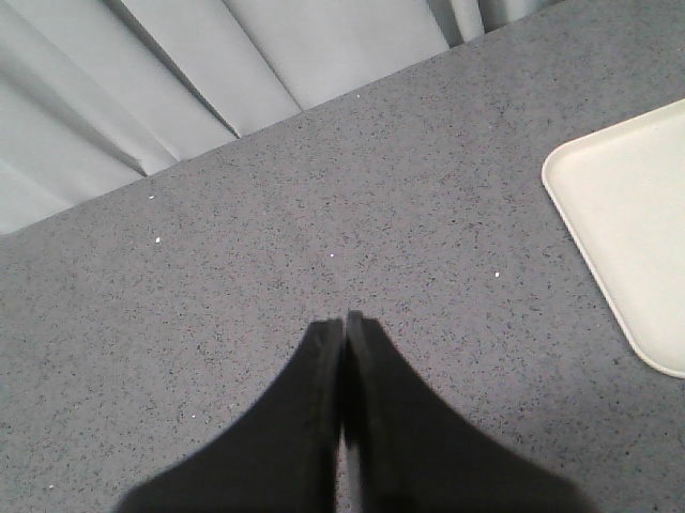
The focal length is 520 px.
[request] depth from camera for point (503, 217)
A. 46.4 cm
B. 184.0 cm
C. 92.4 cm
[reply] A
[request] Point (193, 218): how much farther than point (271, 342)?
A. 6.1 cm
B. 13.2 cm
[reply] B
[request] Compare point (422, 401) with point (431, 357): which one is closer to the camera?
A. point (422, 401)
B. point (431, 357)
[reply] A
[request] How far is point (408, 297) from point (431, 357)?
A. 5.8 cm
B. 1.4 cm
C. 2.9 cm
[reply] A
